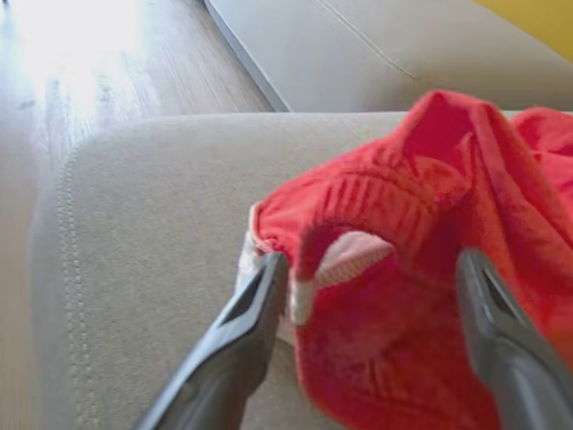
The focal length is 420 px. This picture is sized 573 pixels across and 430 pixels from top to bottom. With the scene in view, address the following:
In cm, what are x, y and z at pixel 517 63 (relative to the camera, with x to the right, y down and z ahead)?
(37.5, -24.8, 62.7)

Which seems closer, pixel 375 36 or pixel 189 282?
pixel 189 282

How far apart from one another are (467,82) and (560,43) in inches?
16.53

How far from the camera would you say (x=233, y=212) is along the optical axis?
27.0 cm

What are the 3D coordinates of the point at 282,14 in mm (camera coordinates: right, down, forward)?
(-7, -401, 842)

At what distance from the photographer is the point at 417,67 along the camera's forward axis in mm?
564

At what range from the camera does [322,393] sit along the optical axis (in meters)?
0.14

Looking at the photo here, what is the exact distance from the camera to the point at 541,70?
2.104 ft

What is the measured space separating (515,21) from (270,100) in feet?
1.98

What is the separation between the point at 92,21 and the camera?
1.27 metres

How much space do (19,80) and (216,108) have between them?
41.1 centimetres

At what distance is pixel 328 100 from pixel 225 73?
1.727ft

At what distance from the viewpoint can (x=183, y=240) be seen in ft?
0.83

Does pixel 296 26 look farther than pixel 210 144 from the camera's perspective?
Yes

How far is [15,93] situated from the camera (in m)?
0.96

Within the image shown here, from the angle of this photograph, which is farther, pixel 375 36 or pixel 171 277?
pixel 375 36

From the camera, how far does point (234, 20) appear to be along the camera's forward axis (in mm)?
1106

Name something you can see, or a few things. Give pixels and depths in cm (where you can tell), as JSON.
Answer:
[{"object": "seat", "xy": [146, 228], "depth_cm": 26.4}, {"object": "clothing", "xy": [505, 271]}]
